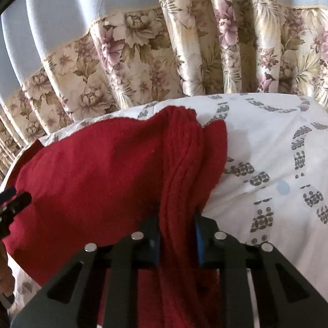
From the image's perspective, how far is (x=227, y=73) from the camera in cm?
31.8

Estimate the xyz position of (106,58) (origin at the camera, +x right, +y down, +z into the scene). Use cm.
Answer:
(-15.6, -27.1, 31.5)

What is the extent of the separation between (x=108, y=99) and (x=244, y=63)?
46.6cm

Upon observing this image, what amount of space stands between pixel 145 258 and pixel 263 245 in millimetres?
61

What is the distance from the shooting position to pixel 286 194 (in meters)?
0.11

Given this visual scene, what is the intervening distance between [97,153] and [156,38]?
0.43 metres

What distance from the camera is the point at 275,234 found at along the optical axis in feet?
0.31

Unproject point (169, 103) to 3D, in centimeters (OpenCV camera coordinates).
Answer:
(0.9, -11.5, 28.3)

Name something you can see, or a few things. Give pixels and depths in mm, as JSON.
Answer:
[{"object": "red knit garment", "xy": [96, 171], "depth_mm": 141}, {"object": "white bed cover", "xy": [290, 164], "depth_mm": 129}]

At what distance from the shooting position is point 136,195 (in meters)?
0.12

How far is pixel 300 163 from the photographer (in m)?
0.12

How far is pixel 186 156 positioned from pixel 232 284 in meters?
0.10

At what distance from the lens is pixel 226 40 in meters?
0.25

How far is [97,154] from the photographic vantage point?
15.0 centimetres

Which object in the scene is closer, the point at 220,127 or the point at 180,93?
the point at 220,127

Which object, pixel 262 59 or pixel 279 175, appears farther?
pixel 262 59

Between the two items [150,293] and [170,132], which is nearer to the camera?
[150,293]

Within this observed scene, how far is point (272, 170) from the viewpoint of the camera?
13.3cm
